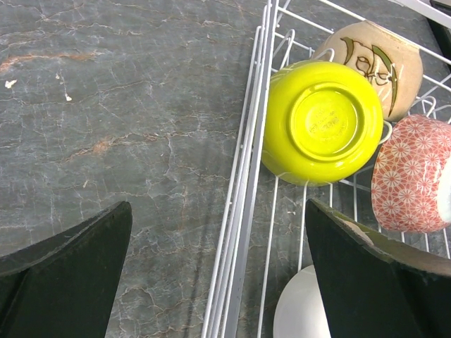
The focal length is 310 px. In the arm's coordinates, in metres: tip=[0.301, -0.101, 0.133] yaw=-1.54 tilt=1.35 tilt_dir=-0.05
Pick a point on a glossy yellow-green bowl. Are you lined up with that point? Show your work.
Glossy yellow-green bowl: at (323, 132)
Where the gripper would land if it went straight down: (172, 253)
Gap right in the image ≈ 0.091 m
Gap up in the image ≈ 0.076 m
Image right, in the arm's axes = (cos(yaw), sin(yaw)) = (cos(-1.54), sin(-1.54)) = (0.031, -1.000)
Image up, in the arm's axes = (-sin(yaw), cos(yaw)) = (1.000, 0.031)
Move = gap right * image right + gap up * image up = 0.091 * (0.031, -1.000) + 0.076 * (1.000, 0.031) = (0.079, -0.089) m
New position = tip + move = (0.301, -0.101) + (0.079, -0.089) = (0.380, -0.190) m
Distance to move = sqrt(0.079^2 + (-0.089)^2) = 0.119 m
Lined up (within 0.02 m)? 0.119 >= 0.02, so no
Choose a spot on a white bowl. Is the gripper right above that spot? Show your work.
White bowl: at (300, 317)
Where the gripper would land if it went straight down: (172, 253)
Gap right in the image ≈ 0.083 m
Gap up in the image ≈ -0.050 m
Image right, in the arm's axes = (cos(yaw), sin(yaw)) = (cos(-1.54), sin(-1.54)) = (0.031, -1.000)
Image up, in the arm's axes = (-sin(yaw), cos(yaw)) = (1.000, 0.031)
Move = gap right * image right + gap up * image up = 0.083 * (0.031, -1.000) + (-0.050) * (1.000, 0.031) = (-0.047, -0.085) m
New position = tip + move = (0.301, -0.101) + (-0.047, -0.085) = (0.254, -0.186) m
Distance to move = sqrt((-0.047)^2 + (-0.085)^2) = 0.097 m
Lined up (within 0.02 m)? 0.097 >= 0.02, so no
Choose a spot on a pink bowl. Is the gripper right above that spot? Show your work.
Pink bowl: at (430, 179)
Where the gripper would land if it went straight down: (172, 253)
Gap right in the image ≈ 0.187 m
Gap up in the image ≈ 0.049 m
Image right, in the arm's axes = (cos(yaw), sin(yaw)) = (cos(-1.54), sin(-1.54)) = (0.031, -1.000)
Image up, in the arm's axes = (-sin(yaw), cos(yaw)) = (1.000, 0.031)
Move = gap right * image right + gap up * image up = 0.187 * (0.031, -1.000) + 0.049 * (1.000, 0.031) = (0.055, -0.185) m
New position = tip + move = (0.301, -0.101) + (0.055, -0.185) = (0.356, -0.286) m
Distance to move = sqrt(0.055^2 + (-0.185)^2) = 0.193 m
Lined up (within 0.02 m)? 0.193 >= 0.02, so no
